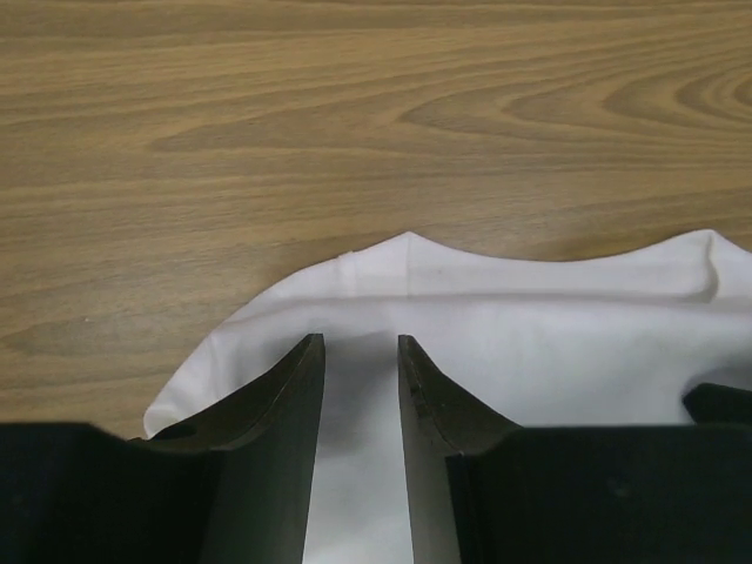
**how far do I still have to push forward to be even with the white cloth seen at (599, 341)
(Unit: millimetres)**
22 millimetres.

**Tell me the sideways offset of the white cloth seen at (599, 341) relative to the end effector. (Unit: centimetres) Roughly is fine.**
Right 10 centimetres.

